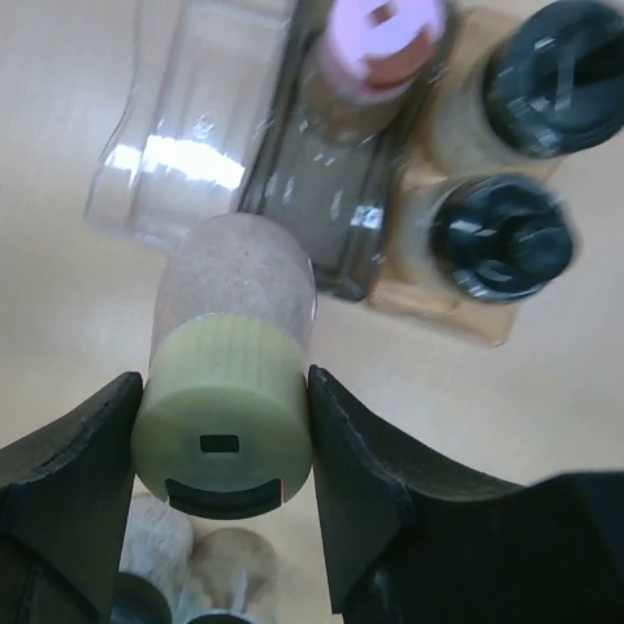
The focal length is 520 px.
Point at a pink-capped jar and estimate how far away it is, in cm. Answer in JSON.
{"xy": [377, 44], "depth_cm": 21.4}
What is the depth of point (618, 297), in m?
0.331
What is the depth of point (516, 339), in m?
0.340
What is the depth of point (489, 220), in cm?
21.4
